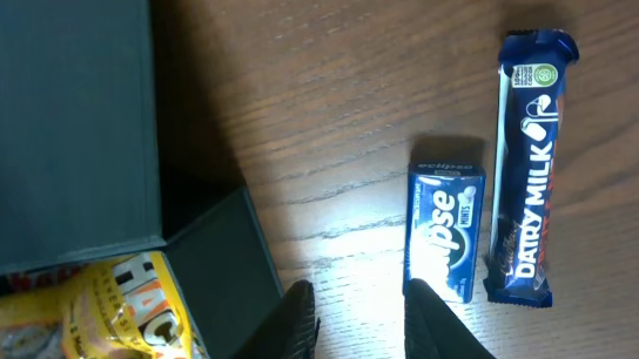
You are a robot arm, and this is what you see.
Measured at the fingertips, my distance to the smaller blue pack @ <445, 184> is 0.111 meters.
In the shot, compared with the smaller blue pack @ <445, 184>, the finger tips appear lower.
